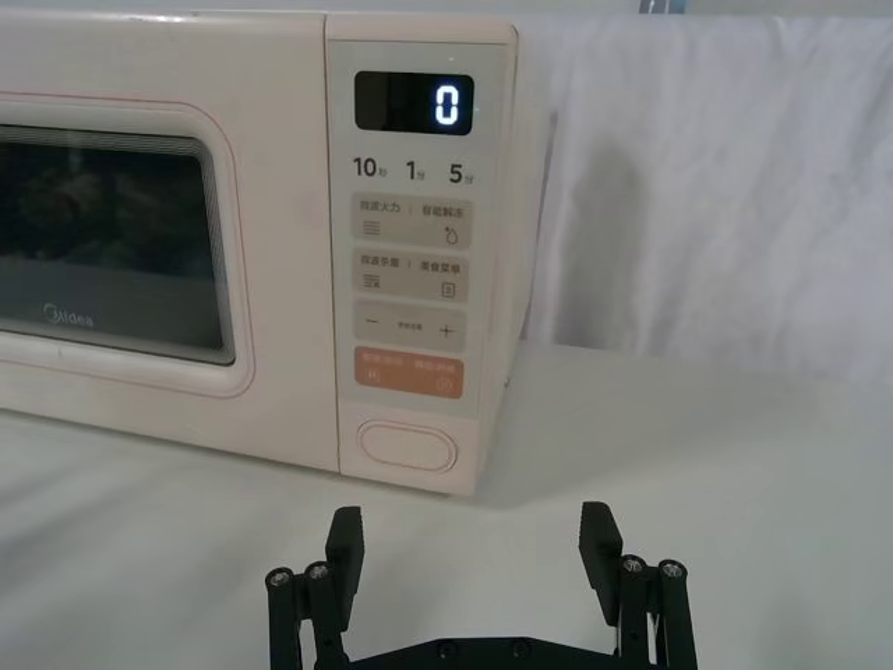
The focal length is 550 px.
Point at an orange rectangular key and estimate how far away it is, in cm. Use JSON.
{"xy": [408, 371], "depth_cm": 28.7}
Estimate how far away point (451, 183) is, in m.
0.245
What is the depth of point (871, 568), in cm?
29.8
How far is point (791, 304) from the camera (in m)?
0.563
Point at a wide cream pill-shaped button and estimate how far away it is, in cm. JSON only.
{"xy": [408, 444], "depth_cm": 30.7}
